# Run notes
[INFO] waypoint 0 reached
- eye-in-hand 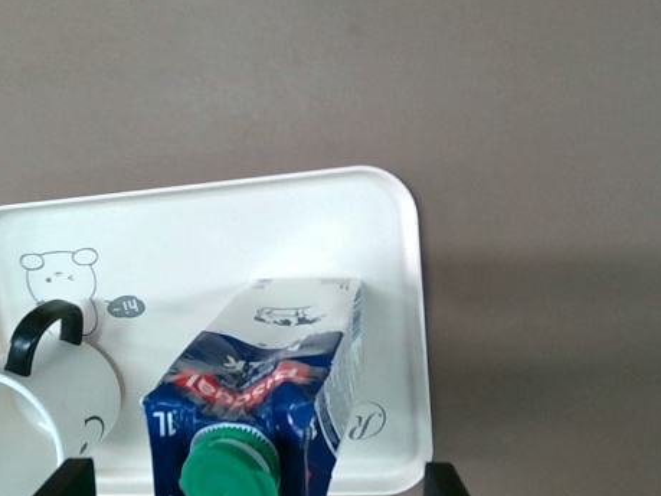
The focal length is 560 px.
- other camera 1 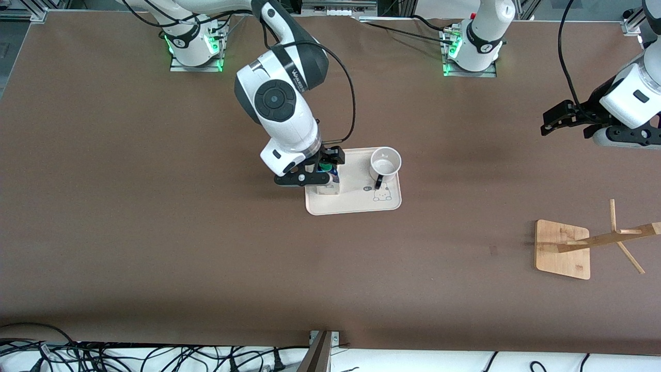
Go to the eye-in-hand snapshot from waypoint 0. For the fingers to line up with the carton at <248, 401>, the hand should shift 0.7 cm to the left.
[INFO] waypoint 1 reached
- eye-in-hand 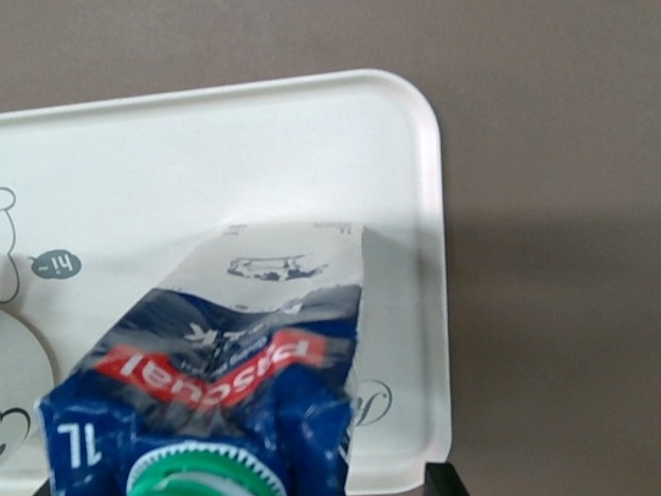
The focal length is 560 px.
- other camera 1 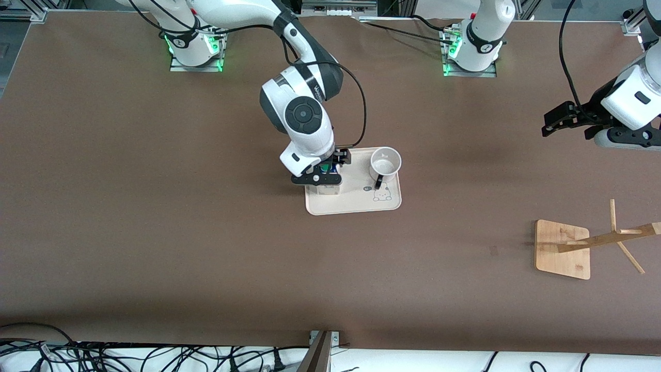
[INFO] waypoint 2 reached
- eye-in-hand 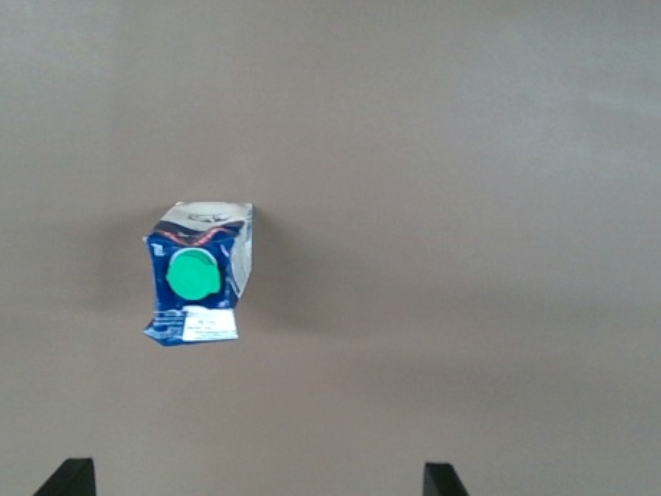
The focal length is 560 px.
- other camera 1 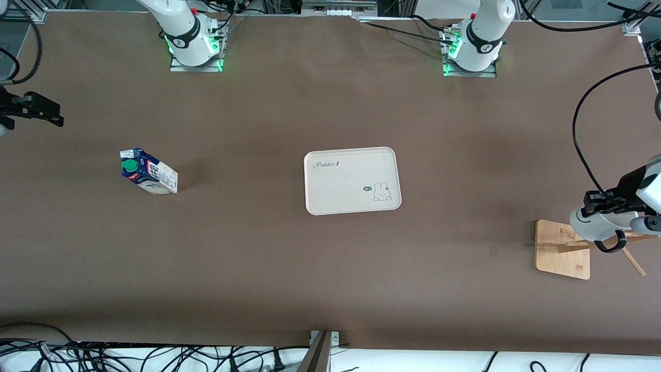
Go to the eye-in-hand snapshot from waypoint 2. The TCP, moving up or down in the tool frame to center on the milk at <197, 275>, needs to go 3.8 cm up.
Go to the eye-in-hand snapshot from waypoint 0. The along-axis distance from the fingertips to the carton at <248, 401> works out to 3.2 cm.
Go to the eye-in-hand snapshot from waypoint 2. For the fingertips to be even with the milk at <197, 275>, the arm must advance 18.0 cm.
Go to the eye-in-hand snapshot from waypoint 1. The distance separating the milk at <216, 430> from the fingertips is 7.0 cm.
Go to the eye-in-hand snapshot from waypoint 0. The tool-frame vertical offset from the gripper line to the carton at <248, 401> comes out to 1.1 cm up.
